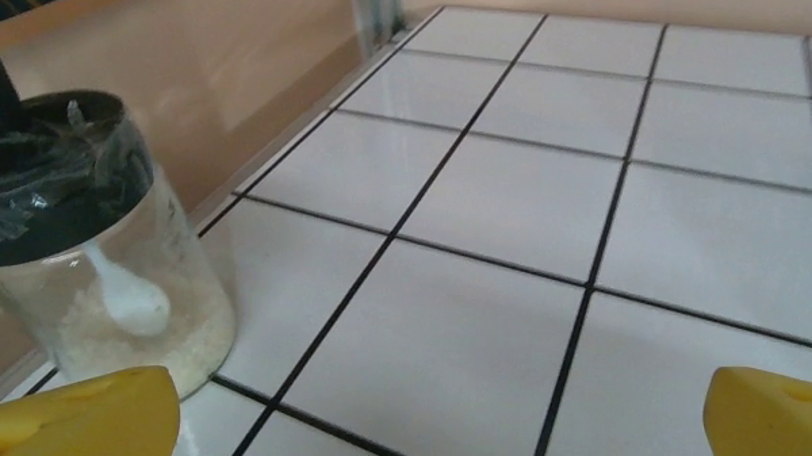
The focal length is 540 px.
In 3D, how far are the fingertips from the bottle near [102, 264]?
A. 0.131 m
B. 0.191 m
A. 0.131 m
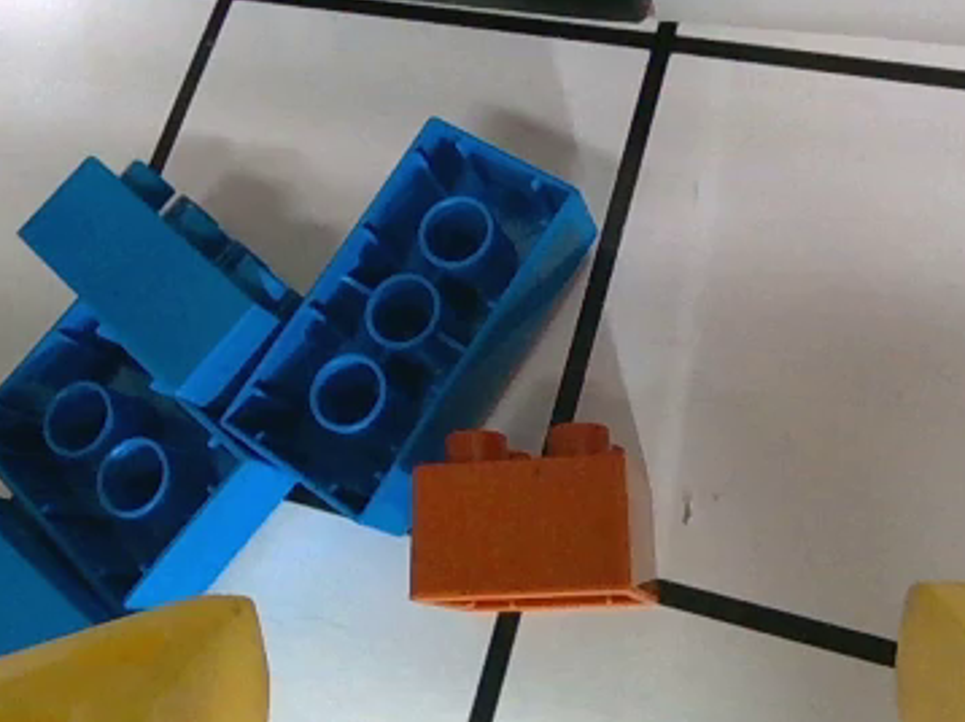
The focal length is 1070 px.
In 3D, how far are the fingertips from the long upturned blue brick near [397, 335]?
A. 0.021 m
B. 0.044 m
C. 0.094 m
C. 0.094 m
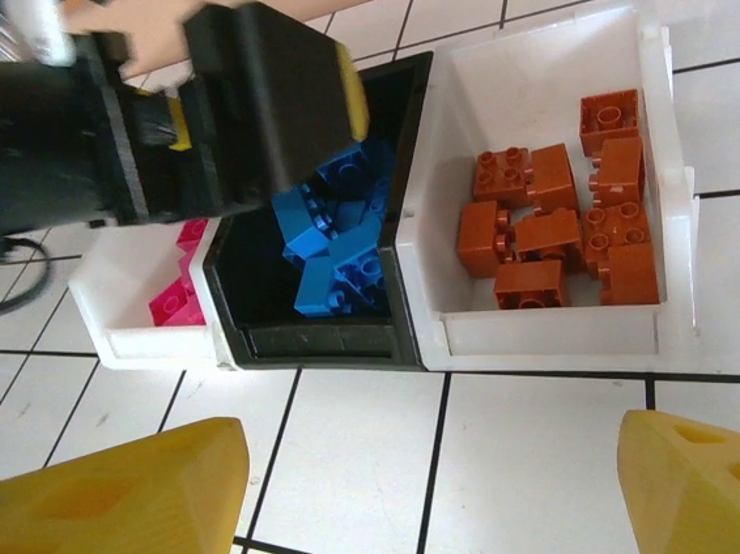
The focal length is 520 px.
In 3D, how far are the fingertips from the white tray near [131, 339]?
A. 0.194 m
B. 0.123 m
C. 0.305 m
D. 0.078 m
C. 0.305 m
